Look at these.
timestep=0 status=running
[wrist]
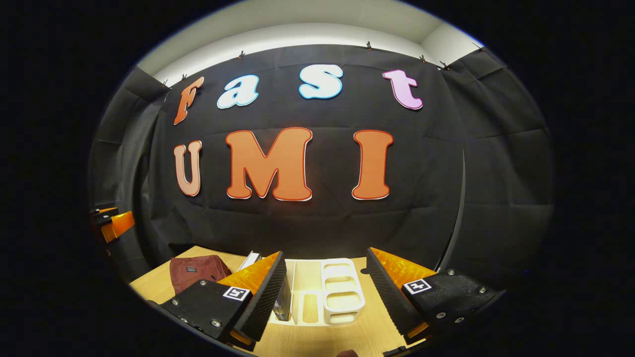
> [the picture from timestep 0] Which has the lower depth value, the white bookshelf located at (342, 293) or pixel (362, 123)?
white bookshelf located at (342, 293)
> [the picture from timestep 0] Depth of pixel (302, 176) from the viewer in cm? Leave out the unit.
56.4
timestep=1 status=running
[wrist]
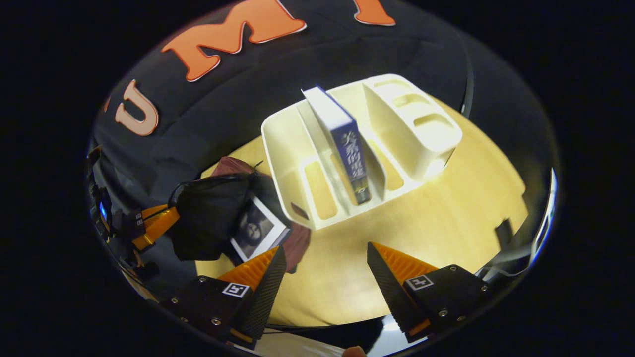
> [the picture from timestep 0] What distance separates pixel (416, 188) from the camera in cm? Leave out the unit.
59.6
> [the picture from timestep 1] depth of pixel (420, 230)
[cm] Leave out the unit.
25.6
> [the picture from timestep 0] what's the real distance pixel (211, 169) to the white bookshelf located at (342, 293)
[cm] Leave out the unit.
67.9
